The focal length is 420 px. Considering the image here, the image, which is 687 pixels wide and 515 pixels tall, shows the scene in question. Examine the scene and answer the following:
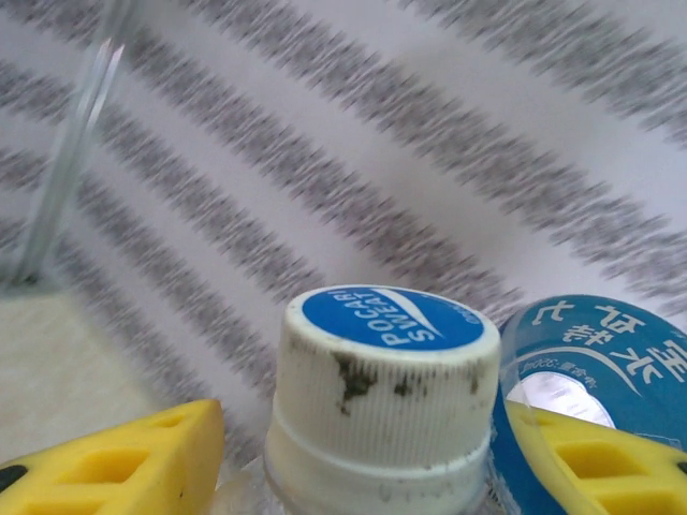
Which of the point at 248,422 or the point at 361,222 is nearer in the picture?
the point at 361,222

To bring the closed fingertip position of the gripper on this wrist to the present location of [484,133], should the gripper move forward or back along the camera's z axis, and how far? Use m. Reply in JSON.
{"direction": "forward", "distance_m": 0.374}

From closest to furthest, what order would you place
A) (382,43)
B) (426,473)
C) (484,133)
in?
(426,473)
(484,133)
(382,43)

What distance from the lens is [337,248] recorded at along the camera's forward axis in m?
0.551

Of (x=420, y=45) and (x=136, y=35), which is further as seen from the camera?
(x=136, y=35)

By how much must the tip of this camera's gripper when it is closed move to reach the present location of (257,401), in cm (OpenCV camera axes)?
(-12.8, 16.9, 52.4)

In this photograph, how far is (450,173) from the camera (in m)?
0.485

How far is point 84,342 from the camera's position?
73.9 centimetres

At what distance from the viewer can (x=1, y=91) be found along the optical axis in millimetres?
623

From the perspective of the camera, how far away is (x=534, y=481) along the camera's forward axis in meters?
0.067

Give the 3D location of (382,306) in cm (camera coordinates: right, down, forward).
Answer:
(0.7, 0.8, 7.5)

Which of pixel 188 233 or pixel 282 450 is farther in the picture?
pixel 188 233

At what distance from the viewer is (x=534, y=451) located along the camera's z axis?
0.068 meters

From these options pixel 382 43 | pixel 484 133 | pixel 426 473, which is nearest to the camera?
pixel 426 473

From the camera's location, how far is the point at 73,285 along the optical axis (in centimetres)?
79.2

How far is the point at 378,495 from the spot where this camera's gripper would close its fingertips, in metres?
0.034

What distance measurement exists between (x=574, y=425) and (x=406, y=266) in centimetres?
43.8

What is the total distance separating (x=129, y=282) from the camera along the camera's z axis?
72.4cm

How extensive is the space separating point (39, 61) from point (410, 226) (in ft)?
2.019

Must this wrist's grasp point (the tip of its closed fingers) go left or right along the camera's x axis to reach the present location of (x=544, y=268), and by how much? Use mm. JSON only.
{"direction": "right", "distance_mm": 213}

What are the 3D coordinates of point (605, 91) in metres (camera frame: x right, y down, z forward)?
(0.261, -0.170, 0.416)

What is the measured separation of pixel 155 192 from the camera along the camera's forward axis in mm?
688

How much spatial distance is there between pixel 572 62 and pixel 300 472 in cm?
49.6

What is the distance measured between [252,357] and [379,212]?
0.284 metres

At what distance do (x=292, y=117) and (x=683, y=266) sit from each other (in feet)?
1.551

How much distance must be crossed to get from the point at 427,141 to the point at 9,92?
62.8 cm

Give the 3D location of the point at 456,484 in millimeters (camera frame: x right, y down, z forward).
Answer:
(17, 33, 63)
